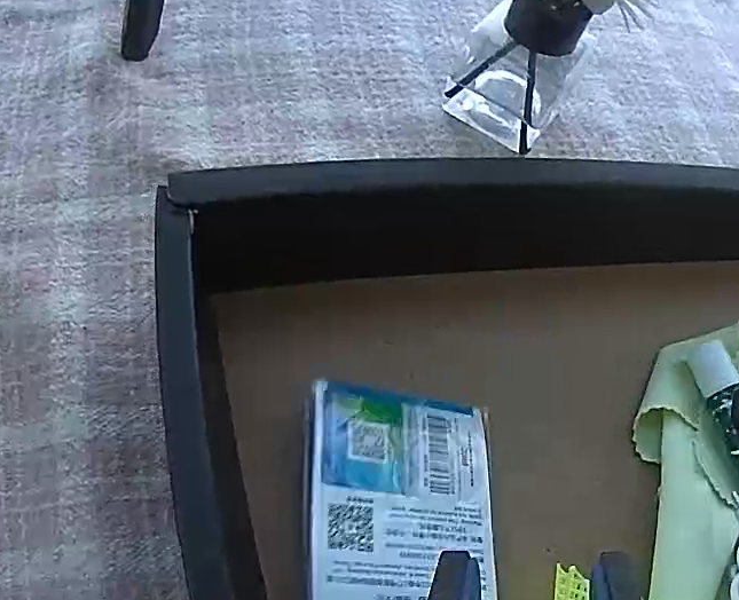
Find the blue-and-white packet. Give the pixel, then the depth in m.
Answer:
(396,518), 0.188 m

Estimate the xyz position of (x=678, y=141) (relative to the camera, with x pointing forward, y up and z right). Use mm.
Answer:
(301, 78, 140)

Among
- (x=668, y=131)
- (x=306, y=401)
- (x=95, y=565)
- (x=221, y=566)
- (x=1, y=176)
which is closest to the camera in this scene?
(x=221, y=566)

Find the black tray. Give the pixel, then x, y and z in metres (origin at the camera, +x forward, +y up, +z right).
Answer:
(179, 415), at (0.163, -0.026, -0.046)

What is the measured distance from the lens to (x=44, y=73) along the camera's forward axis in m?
0.264

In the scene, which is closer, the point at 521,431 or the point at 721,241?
the point at 521,431

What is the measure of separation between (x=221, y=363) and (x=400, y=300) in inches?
2.47

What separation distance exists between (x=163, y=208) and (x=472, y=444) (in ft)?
0.374

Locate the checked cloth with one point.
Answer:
(10, 208)

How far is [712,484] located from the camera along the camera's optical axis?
202mm

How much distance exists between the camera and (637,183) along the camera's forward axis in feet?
0.710

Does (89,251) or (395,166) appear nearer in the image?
(395,166)

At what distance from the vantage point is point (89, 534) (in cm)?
18.6

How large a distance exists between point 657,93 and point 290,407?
0.234 meters

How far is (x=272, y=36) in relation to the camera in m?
0.289

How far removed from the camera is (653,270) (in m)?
0.258

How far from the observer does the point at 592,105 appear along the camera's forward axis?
0.987 ft

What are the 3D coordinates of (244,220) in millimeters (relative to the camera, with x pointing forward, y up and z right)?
(199, 23, -36)

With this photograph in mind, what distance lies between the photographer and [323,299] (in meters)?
0.231

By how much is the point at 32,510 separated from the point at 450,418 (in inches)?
5.19
